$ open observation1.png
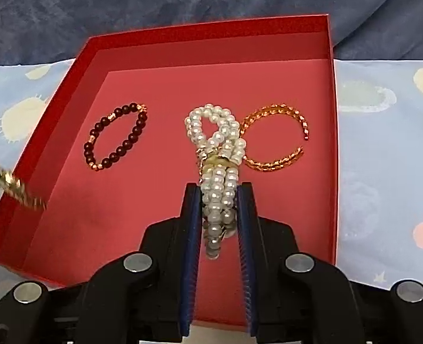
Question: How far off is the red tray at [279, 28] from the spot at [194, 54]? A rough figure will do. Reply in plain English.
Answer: Taking depth into account, the spot at [194, 54] and the red tray at [279, 28] are 3 in apart.

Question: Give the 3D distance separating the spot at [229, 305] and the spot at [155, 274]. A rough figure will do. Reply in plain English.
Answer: The segment joining the spot at [229, 305] and the spot at [155, 274] has a length of 6 in.

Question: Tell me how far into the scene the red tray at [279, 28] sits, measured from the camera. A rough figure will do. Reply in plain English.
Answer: The camera is separated from the red tray at [279, 28] by 11 in.

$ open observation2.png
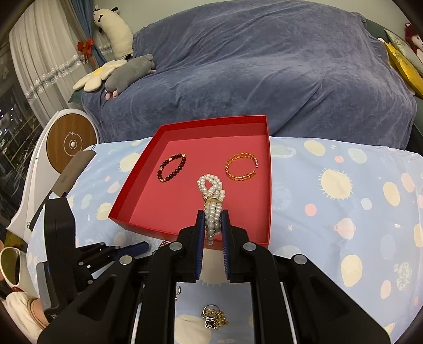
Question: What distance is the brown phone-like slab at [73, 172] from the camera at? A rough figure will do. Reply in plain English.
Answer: Looking through the camera, the brown phone-like slab at [73, 172] is about 17 in away.

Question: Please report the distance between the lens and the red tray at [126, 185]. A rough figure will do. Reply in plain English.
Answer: In camera coordinates, the red tray at [126, 185] has a depth of 11 in.

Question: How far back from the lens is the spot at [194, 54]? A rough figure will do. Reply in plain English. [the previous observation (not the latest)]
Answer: The scene depth at the spot at [194, 54] is 13 in.

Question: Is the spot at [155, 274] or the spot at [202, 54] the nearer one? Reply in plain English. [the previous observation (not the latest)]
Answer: Of the spot at [155, 274] and the spot at [202, 54], the lower depth value goes to the spot at [155, 274].

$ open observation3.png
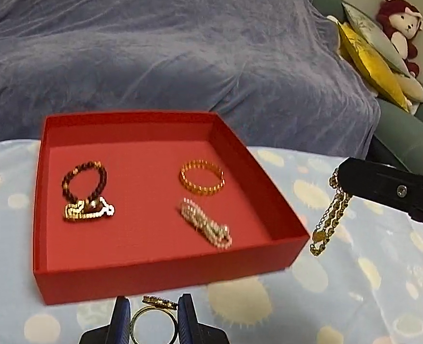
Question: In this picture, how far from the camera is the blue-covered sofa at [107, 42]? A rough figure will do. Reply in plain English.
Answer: From the look of it, the blue-covered sofa at [107, 42] is 32 in from the camera.

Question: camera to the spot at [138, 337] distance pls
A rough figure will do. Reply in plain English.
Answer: The camera sees the spot at [138, 337] at a depth of 8 in.

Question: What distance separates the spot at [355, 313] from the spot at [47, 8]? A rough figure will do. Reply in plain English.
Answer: The spot at [355, 313] and the spot at [47, 8] sit about 49 in from each other.

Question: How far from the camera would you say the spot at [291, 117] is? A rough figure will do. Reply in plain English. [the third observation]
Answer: Relative to the camera, the spot at [291, 117] sits at a depth of 39 in.

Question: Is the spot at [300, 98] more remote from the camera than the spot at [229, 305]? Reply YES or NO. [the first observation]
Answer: YES.

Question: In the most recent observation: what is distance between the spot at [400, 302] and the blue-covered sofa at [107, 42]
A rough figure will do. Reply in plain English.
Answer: The Euclidean distance from the spot at [400, 302] to the blue-covered sofa at [107, 42] measures 37 in.

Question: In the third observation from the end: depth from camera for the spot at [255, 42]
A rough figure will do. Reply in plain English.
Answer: The spot at [255, 42] sits 12 in from the camera.

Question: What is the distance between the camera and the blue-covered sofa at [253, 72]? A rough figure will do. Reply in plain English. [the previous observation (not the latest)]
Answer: Looking through the camera, the blue-covered sofa at [253, 72] is about 25 in away.

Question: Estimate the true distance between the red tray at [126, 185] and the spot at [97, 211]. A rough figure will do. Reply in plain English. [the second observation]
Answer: The Euclidean distance from the red tray at [126, 185] to the spot at [97, 211] measures 5 in.

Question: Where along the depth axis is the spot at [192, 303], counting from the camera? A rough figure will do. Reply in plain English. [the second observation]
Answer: The z-distance from the camera to the spot at [192, 303] is 6 in.

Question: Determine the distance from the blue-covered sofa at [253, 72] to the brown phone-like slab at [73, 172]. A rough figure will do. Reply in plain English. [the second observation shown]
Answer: The Euclidean distance from the blue-covered sofa at [253, 72] to the brown phone-like slab at [73, 172] measures 32 in.

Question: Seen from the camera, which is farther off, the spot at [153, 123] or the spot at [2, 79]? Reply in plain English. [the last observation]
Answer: Of the spot at [153, 123] and the spot at [2, 79], the one sitting further away is the spot at [2, 79].

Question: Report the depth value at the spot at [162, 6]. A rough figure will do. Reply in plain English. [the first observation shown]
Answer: The distance between the lens and the spot at [162, 6] is 30 in.

